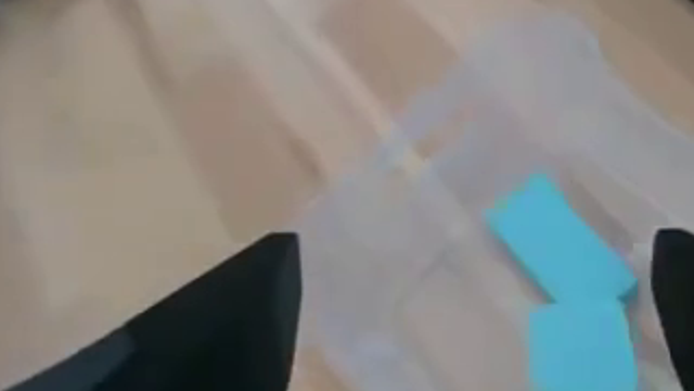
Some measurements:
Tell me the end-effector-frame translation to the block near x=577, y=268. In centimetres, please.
right 4.8, down 8.4 and forward 13.6
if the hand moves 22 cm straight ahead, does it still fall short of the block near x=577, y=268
No.
